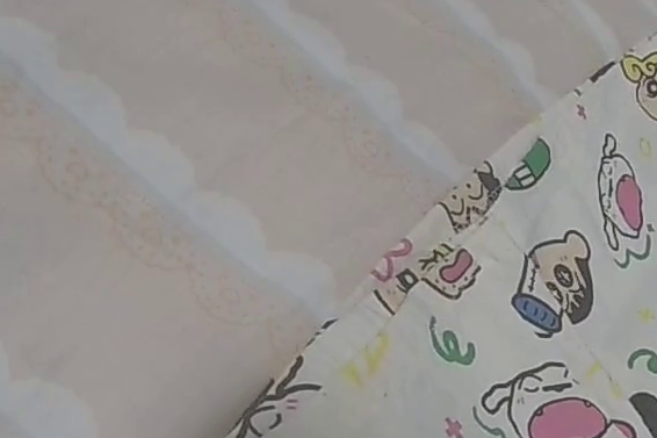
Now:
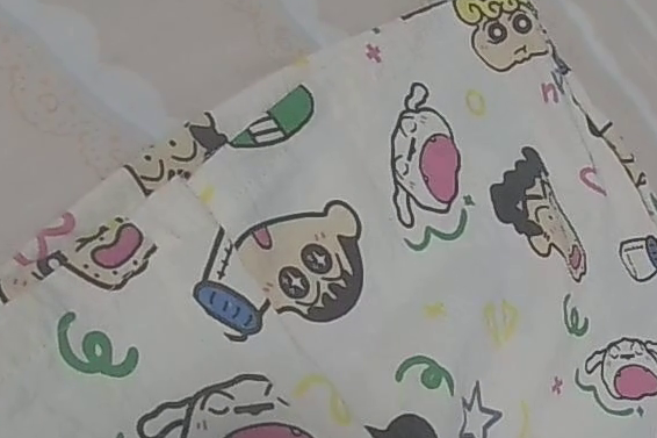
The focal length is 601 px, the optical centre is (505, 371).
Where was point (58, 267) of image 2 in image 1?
[416, 282]
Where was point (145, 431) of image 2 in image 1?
[487, 405]
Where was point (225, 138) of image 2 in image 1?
[501, 182]
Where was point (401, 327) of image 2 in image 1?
[623, 327]
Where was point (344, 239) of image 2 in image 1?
[579, 260]
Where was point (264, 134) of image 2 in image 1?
[524, 178]
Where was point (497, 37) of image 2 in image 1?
[653, 92]
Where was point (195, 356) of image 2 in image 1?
[513, 348]
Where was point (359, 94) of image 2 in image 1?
[575, 144]
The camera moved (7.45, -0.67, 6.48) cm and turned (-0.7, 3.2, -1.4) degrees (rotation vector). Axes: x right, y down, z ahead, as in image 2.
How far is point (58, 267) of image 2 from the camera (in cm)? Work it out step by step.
Same point in image 1: (416, 282)
Lens distortion: too large to triangulate
Depth ≈ 13.2 cm
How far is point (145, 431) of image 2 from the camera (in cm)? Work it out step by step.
Same point in image 1: (487, 405)
Lens distortion: too large to triangulate
Depth ≈ 14.2 cm
